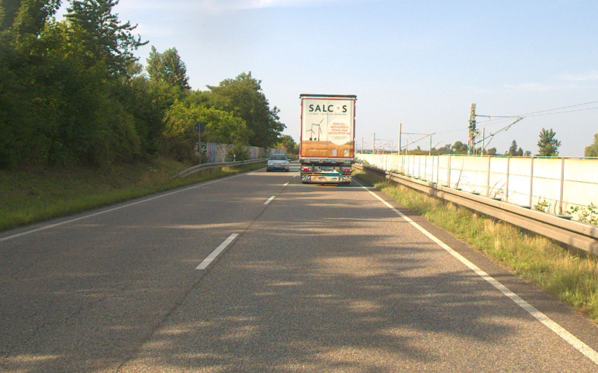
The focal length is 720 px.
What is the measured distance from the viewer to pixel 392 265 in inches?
396

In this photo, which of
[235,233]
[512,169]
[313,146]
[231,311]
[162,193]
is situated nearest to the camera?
[231,311]

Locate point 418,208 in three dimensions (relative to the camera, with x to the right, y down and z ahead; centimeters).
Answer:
(322, 56, 1933)

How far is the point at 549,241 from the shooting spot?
10.4 metres

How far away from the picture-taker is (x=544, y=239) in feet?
34.9

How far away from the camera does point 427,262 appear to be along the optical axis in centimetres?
1035

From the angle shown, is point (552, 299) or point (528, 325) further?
point (552, 299)

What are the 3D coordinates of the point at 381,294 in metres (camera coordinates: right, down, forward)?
(0.90, 1.12, 7.90)

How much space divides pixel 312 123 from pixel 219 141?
30.9 metres

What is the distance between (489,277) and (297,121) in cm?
2369

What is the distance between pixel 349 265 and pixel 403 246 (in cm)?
214

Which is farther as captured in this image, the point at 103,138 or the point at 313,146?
the point at 313,146

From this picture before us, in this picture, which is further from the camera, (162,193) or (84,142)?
(84,142)

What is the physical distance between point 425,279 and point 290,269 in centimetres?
181

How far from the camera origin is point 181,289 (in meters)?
8.16

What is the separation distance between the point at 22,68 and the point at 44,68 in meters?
0.76

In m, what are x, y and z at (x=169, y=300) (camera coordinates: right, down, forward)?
(-1.33, 1.12, 7.61)

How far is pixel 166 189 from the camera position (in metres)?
27.4

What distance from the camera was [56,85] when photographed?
2709 cm

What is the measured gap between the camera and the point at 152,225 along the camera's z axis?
15176 millimetres

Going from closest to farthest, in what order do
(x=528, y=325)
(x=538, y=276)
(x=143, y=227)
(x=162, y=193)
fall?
(x=528, y=325) → (x=538, y=276) → (x=143, y=227) → (x=162, y=193)

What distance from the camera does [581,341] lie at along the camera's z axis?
235 inches

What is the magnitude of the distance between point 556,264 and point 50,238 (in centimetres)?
847
